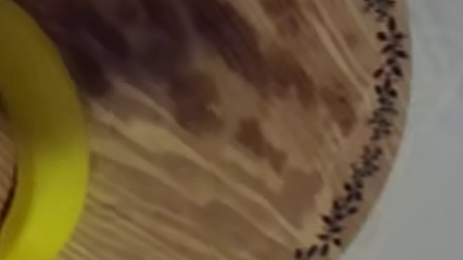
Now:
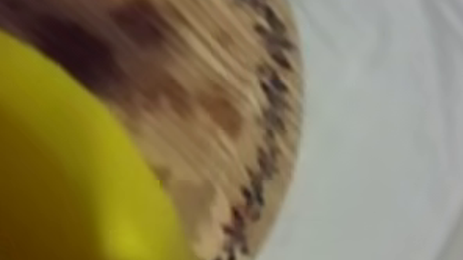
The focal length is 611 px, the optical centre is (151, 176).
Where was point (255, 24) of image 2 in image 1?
[379, 31]
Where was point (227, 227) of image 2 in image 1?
[326, 217]
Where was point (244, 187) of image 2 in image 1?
[347, 181]
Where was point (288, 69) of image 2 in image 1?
[400, 77]
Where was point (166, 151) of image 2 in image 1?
[287, 136]
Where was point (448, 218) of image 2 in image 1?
out of view
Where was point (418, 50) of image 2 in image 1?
out of view
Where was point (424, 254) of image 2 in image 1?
out of view
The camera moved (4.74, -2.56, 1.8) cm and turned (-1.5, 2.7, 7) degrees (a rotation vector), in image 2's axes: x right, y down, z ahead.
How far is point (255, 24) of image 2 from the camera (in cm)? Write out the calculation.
Match in image 1: (379, 31)
Lens distortion: too large to triangulate
Depth ≈ 30.2 cm
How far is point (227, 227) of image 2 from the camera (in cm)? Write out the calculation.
Match in image 1: (326, 217)
Lens distortion: too large to triangulate
Depth ≈ 34.4 cm
